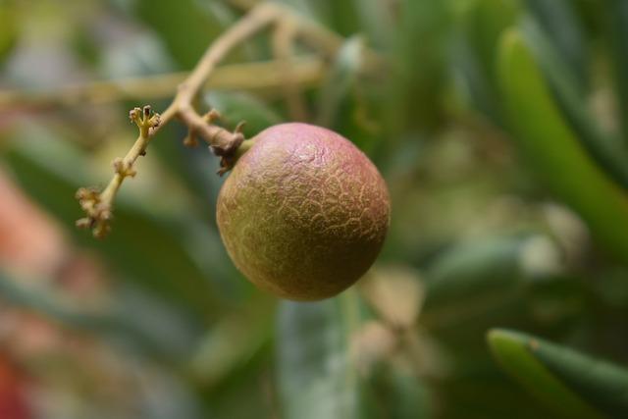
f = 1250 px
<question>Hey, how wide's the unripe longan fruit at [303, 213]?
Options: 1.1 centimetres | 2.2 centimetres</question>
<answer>2.2 centimetres</answer>
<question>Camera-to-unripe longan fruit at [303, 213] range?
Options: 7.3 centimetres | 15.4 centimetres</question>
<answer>15.4 centimetres</answer>
